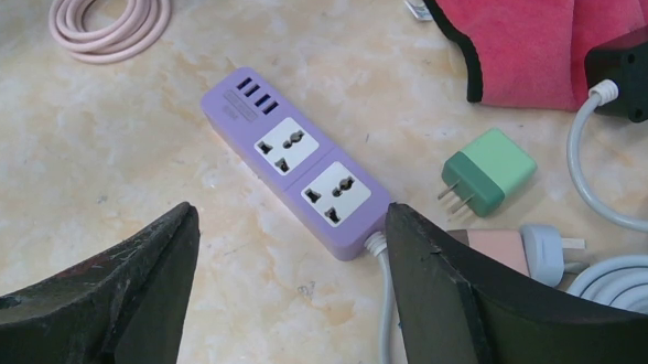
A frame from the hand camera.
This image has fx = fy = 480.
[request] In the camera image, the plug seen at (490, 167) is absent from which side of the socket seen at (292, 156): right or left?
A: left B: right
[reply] A
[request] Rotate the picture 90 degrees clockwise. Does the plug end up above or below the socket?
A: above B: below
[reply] B
